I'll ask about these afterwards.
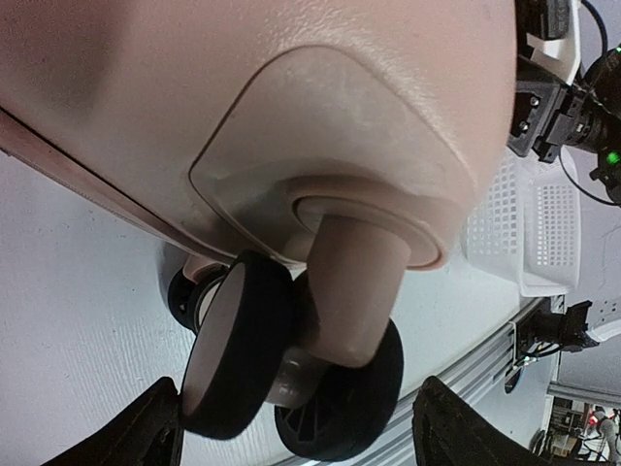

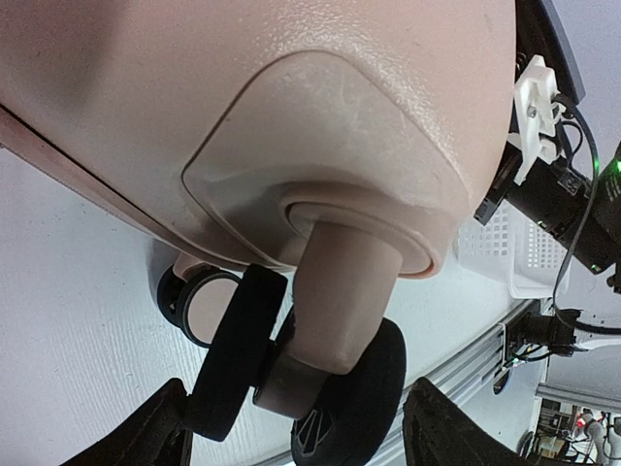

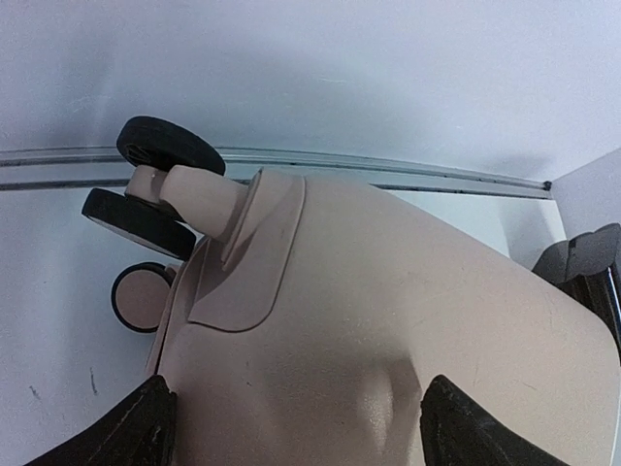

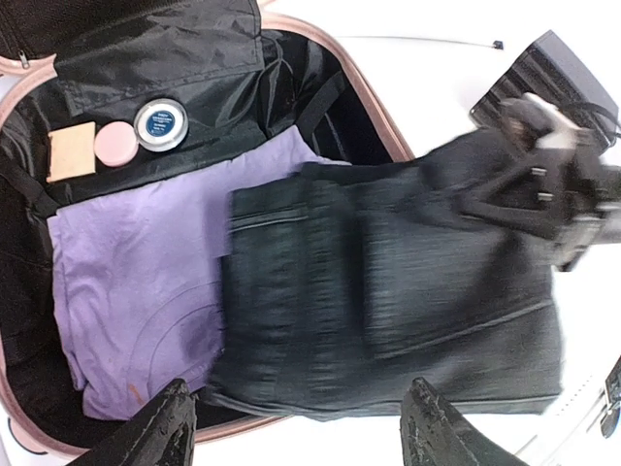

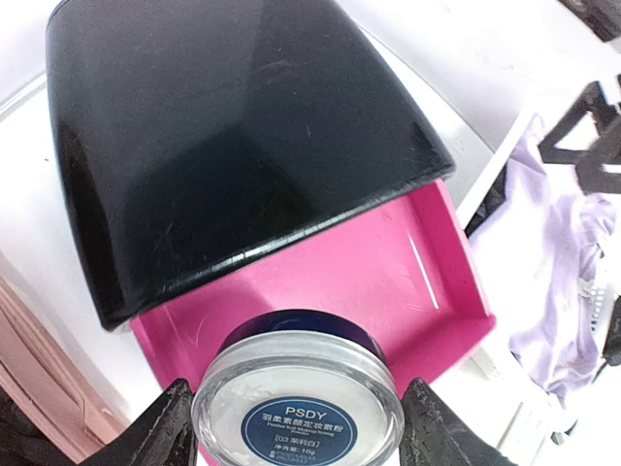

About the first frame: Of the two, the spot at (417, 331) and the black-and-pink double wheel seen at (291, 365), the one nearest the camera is the black-and-pink double wheel seen at (291, 365).
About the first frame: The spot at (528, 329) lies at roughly 20 in from the camera.
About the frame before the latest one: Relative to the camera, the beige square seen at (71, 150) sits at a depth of 13 in.
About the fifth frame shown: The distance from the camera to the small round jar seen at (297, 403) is 3 in.
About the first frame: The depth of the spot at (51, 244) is 8 in.
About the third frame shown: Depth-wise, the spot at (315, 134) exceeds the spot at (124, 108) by 5 in.
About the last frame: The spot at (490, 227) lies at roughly 11 in from the camera.
